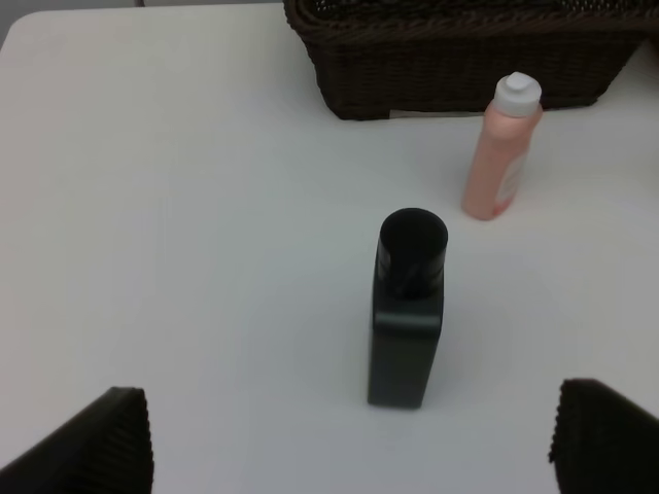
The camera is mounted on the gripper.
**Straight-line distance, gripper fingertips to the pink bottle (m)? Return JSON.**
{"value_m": 0.301}

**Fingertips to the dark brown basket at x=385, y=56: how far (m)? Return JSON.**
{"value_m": 0.390}

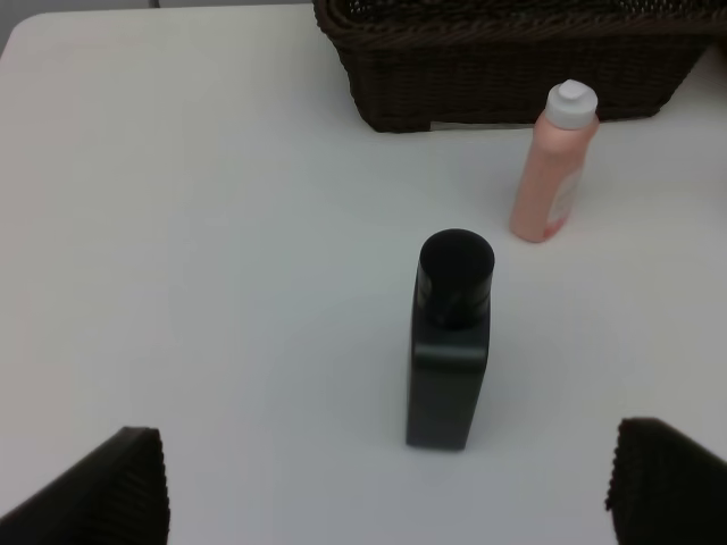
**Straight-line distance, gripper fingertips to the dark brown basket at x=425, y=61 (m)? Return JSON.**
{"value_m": 0.390}

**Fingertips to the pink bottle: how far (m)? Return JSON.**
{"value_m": 0.303}

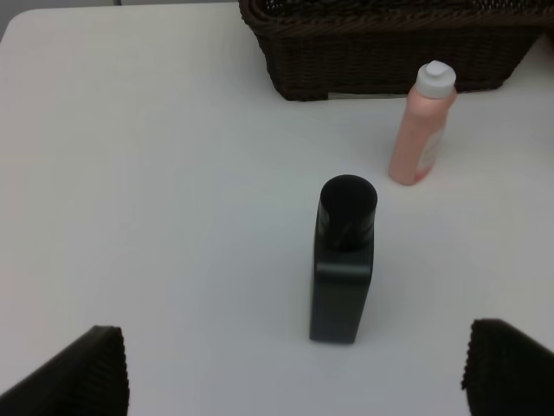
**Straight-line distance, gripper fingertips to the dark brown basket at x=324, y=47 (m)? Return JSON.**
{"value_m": 0.390}

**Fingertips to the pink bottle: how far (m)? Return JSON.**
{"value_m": 0.301}

